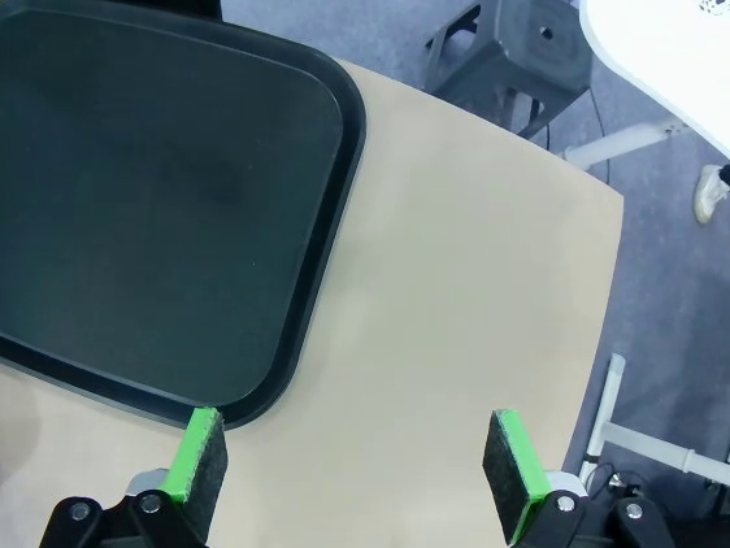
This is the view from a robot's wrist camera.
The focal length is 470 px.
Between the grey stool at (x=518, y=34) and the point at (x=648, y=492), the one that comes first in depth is the grey stool at (x=518, y=34).
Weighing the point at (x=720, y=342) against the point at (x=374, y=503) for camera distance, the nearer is the point at (x=374, y=503).
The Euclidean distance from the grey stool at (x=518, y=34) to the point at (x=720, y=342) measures 59.2 inches.
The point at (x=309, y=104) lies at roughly 12.3 inches from the camera.
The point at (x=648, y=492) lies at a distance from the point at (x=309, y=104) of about 71.8 inches.
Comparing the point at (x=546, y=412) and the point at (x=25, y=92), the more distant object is the point at (x=546, y=412).
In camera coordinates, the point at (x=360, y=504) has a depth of 12.4 inches.
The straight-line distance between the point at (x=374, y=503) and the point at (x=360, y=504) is 0.4 inches.
